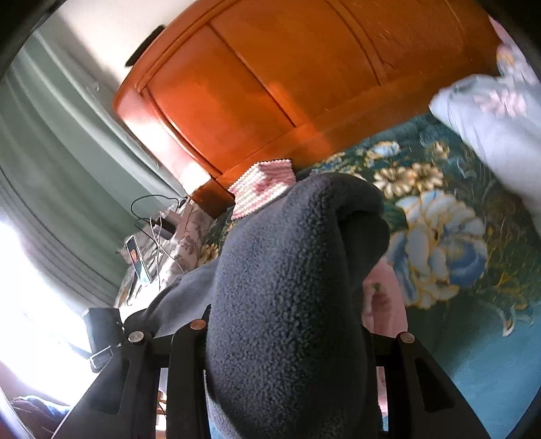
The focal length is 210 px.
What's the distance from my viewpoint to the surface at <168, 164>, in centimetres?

61.0 centimetres

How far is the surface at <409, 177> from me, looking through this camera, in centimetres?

29.8 centimetres

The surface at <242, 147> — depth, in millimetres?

537 millimetres

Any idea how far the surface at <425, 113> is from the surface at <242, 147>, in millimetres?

503 millimetres

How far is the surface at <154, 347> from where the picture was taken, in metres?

0.067 metres

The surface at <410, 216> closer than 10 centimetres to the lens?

no

